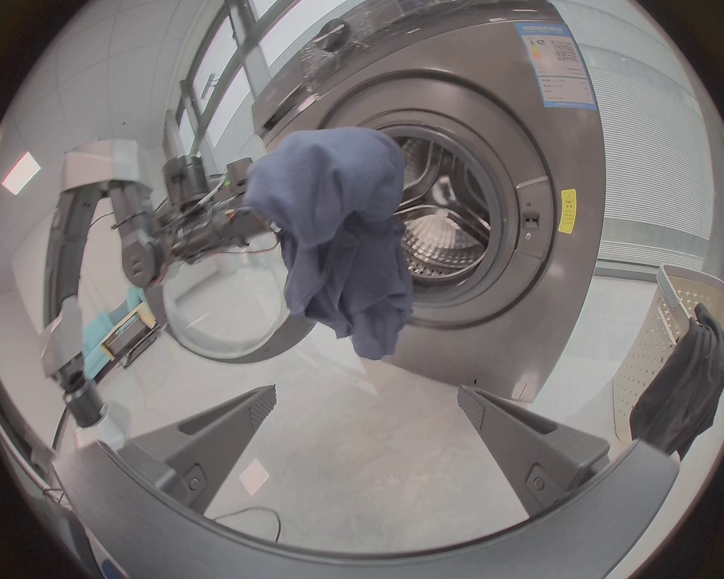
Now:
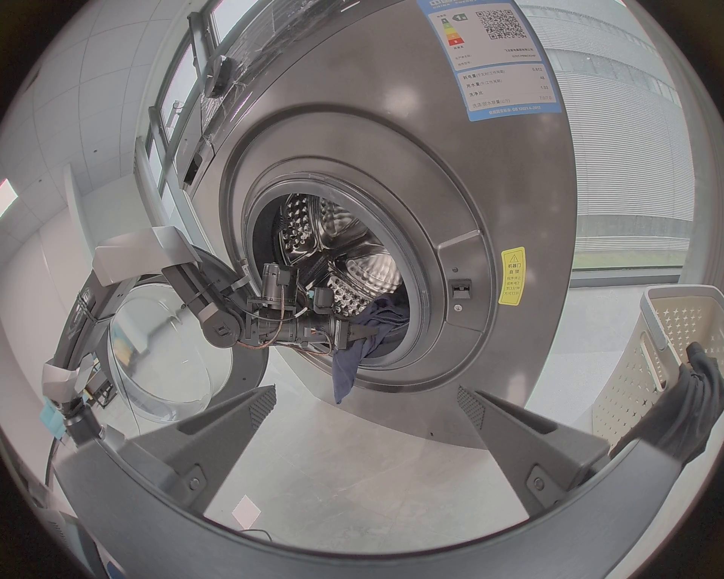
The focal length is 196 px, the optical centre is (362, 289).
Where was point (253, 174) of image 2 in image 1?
[356, 119]
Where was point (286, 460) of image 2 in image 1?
[324, 410]
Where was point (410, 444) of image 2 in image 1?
[449, 396]
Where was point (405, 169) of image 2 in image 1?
[500, 128]
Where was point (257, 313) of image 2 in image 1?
moved
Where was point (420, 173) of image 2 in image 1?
[510, 133]
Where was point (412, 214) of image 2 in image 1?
[500, 160]
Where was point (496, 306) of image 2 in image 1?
[556, 234]
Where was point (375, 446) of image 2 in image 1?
[416, 397]
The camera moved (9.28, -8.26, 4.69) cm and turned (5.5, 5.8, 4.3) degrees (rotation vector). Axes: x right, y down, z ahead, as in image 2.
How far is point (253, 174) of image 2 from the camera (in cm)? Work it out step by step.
Match in image 1: (356, 119)
Lens distortion: too large to triangulate
Depth ≈ 21.8 cm
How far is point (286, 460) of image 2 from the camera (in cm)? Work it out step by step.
Match in image 1: (324, 410)
Lens distortion: too large to triangulate
Depth ≈ 45.6 cm
